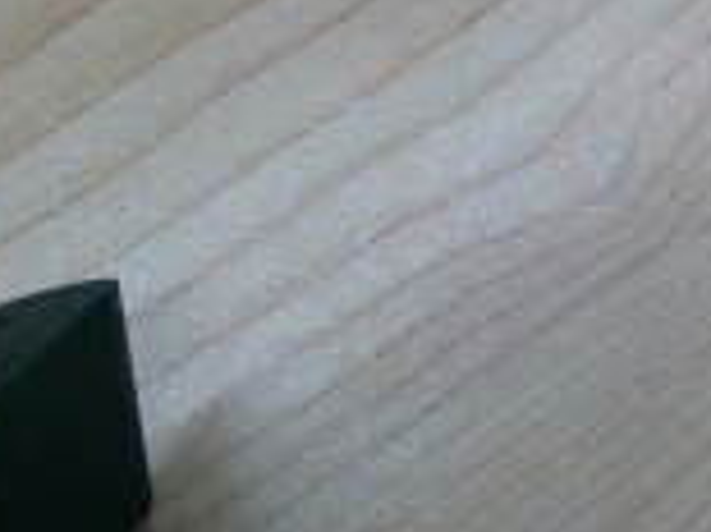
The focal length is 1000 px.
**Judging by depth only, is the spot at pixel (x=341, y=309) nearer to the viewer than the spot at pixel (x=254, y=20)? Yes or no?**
yes

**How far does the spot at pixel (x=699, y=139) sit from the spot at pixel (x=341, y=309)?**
0.058 m or so.

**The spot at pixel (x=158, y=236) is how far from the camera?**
About 0.149 m.

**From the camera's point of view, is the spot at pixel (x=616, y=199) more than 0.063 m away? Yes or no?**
yes

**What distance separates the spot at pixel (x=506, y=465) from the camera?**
0.128 m.

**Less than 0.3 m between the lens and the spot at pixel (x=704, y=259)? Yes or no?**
yes

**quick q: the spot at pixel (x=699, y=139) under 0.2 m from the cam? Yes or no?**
yes

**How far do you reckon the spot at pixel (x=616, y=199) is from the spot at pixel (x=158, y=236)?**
0.066 m

